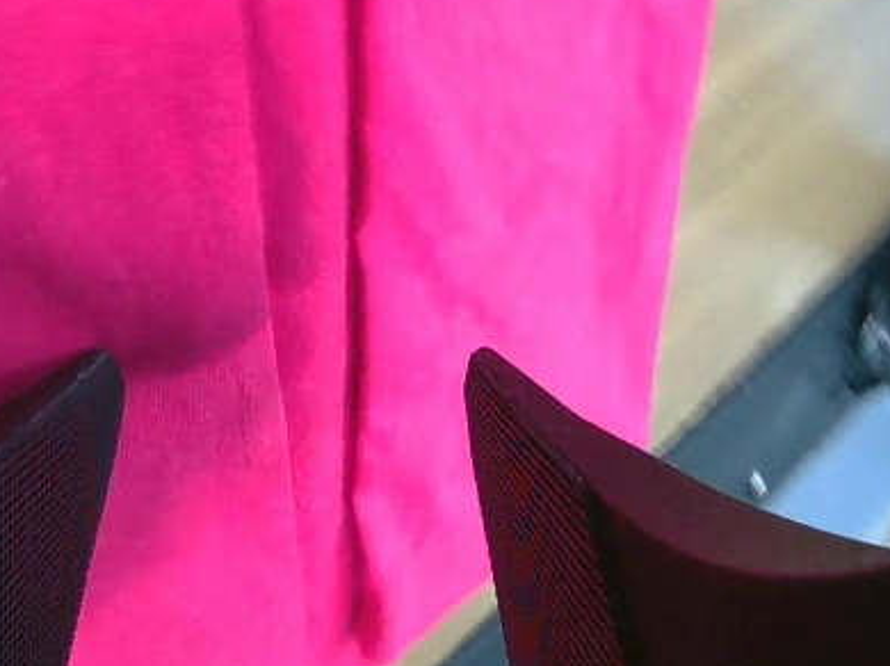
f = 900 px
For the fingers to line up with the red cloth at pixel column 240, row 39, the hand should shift 0.006 m left.
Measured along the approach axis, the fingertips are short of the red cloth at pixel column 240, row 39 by 0.036 m.
